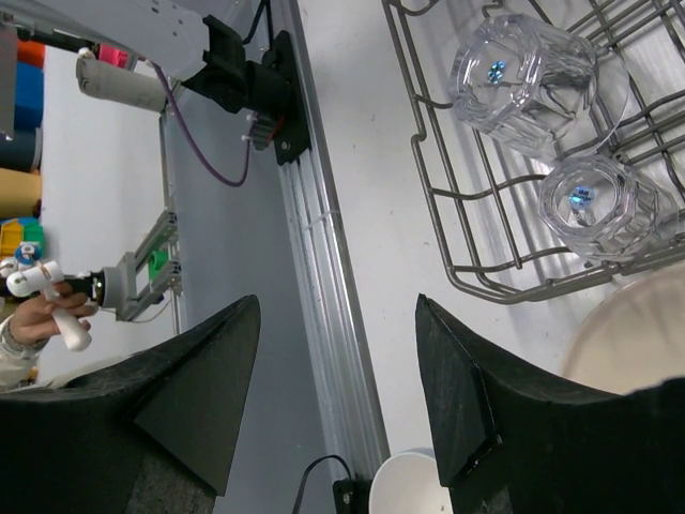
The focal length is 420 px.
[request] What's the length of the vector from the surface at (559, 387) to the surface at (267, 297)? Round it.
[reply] about 58 centimetres
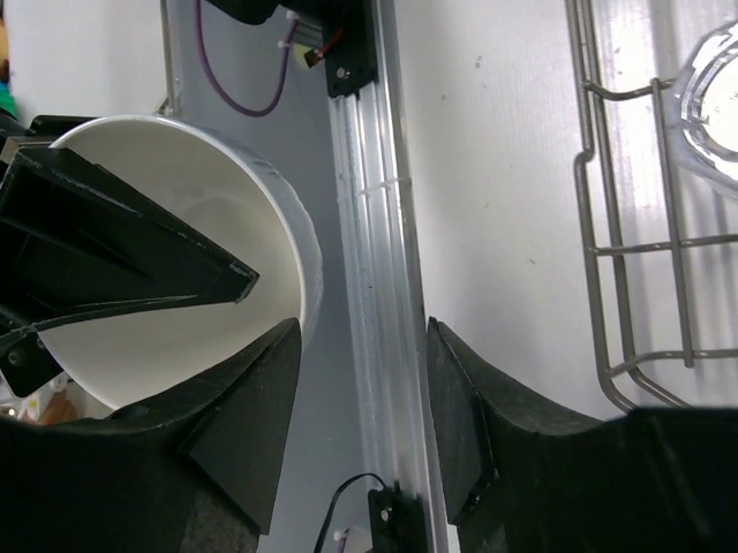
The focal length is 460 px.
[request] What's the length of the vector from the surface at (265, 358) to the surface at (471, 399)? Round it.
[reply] about 5 centimetres
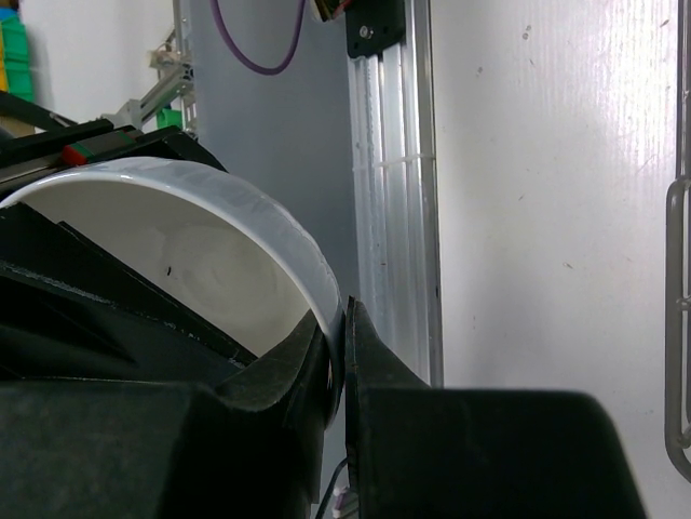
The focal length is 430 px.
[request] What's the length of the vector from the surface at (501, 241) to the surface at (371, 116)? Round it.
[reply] about 18 centimetres
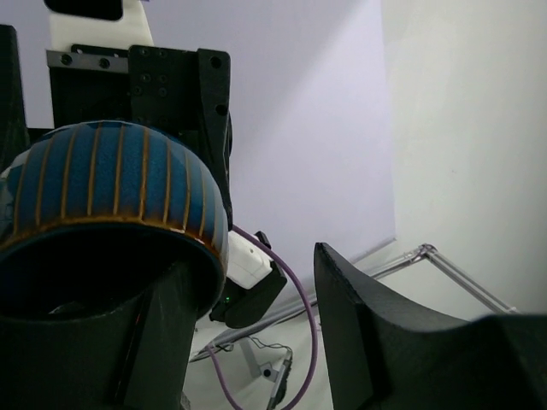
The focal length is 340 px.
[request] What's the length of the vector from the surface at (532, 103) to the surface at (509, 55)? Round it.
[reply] about 22 centimetres
